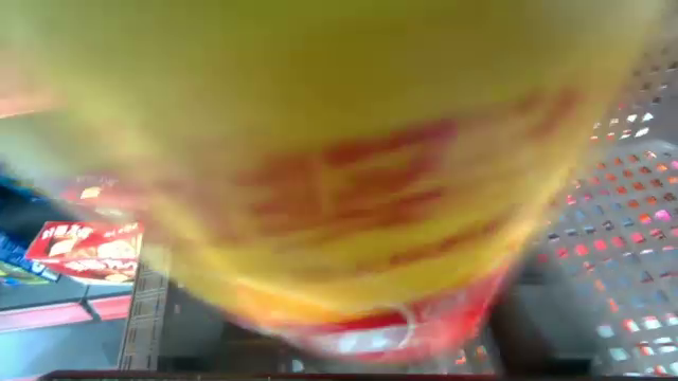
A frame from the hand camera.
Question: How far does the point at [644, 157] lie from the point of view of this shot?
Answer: 9.6in

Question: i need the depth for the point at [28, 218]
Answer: 23.2in

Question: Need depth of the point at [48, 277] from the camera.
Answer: 21.3in

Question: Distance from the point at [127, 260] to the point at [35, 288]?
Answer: 9.4in

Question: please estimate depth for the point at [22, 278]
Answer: 21.2in

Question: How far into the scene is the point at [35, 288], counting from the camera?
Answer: 21.7in

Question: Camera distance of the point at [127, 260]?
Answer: 17.8in

